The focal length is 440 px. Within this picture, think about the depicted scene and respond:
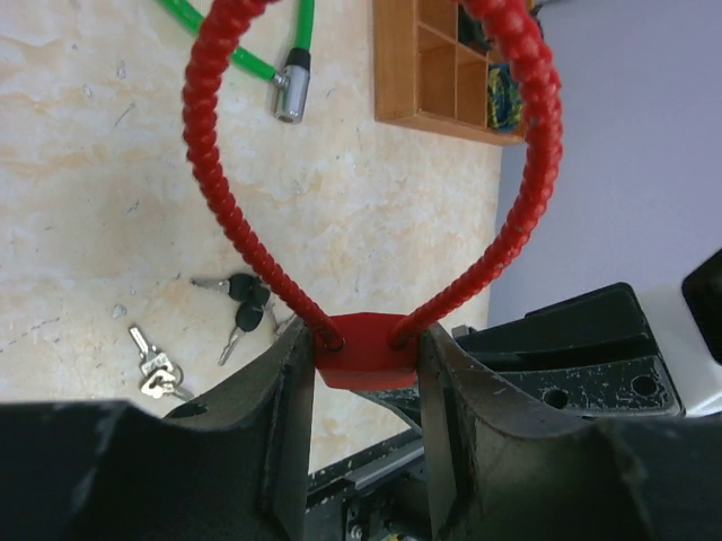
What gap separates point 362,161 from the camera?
0.446 metres

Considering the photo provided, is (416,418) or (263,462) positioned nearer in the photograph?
(263,462)

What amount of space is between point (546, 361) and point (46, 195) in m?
0.266

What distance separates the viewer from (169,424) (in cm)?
4.1

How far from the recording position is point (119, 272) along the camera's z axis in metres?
0.269

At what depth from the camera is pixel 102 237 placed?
26.0 centimetres

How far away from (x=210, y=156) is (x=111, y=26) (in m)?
0.243

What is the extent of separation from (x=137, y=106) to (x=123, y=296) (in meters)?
0.118

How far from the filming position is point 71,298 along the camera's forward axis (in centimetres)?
25.0

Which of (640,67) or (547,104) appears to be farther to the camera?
(640,67)

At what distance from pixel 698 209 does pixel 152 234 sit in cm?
68.7

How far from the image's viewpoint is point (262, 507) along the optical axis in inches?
2.76

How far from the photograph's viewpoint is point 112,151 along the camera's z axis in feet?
0.853

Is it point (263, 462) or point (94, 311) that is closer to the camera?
point (263, 462)

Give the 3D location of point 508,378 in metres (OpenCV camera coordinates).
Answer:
(0.057, 0.043, 0.178)

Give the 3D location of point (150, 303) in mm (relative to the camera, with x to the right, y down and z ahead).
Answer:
(-141, 21, 286)

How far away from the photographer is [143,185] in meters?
0.277

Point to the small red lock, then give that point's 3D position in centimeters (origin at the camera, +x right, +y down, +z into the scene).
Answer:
(363, 352), at (-0.1, 2.4, 13.3)
